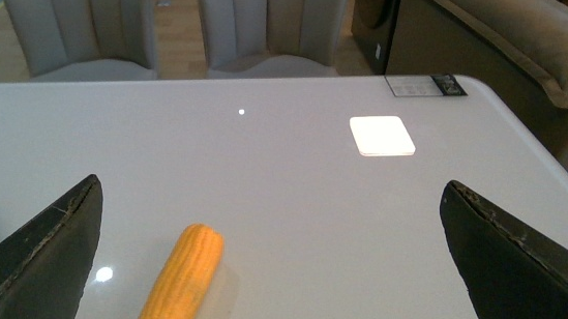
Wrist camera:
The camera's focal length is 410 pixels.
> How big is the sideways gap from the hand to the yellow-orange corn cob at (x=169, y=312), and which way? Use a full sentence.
To be in line with the yellow-orange corn cob at (x=169, y=312), the fingertips should slide 70 millimetres left.
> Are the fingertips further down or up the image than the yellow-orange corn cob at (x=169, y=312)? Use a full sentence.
In the image, the fingertips appear further up.
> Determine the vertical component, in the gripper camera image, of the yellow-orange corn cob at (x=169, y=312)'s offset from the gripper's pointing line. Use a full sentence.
Viewed through the wrist-mounted camera, the yellow-orange corn cob at (x=169, y=312) is displaced vertically from the gripper's boresight by 281 millimetres down.
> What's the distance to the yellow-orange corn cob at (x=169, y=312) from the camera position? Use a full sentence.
The camera is separated from the yellow-orange corn cob at (x=169, y=312) by 370 millimetres.
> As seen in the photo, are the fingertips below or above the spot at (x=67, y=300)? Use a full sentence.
In the photo, the fingertips are above the spot at (x=67, y=300).
